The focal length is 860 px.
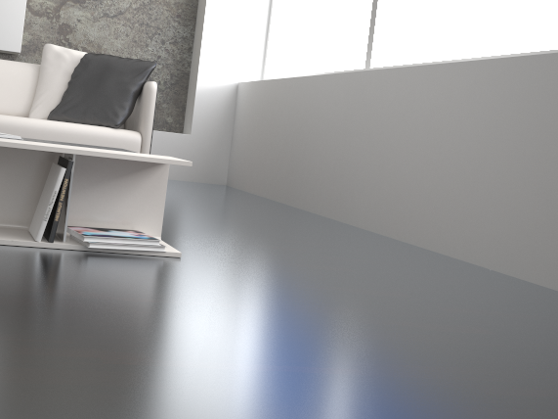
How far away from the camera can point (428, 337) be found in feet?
6.83

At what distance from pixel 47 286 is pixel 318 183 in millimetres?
3411

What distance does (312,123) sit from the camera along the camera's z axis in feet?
18.2

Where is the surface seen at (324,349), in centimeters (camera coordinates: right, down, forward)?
(9, 28, 182)

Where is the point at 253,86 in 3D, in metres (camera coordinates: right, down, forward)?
(-0.20, -0.97, 6.76)

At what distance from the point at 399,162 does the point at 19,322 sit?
2970mm

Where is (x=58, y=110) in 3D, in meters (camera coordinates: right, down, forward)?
(-1.24, -0.55, 4.73)

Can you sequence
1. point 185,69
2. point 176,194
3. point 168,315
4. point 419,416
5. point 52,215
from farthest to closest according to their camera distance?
point 185,69
point 176,194
point 52,215
point 168,315
point 419,416

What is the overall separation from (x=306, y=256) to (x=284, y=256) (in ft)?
0.37

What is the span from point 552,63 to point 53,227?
6.43 ft

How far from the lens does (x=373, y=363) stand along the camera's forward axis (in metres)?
1.75

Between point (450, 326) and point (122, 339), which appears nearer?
point (122, 339)

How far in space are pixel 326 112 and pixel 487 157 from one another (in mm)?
1790

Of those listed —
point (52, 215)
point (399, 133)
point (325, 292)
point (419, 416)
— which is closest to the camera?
point (419, 416)

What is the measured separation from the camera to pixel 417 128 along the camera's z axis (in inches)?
167

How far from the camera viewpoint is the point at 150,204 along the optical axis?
9.99 ft

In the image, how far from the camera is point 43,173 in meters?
2.89

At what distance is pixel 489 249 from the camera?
3.62 metres

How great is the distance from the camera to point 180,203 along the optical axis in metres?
4.91

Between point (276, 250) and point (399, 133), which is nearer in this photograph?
point (276, 250)

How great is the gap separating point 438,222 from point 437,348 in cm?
208

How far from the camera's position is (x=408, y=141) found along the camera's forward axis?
4318mm

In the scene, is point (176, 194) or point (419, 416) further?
point (176, 194)
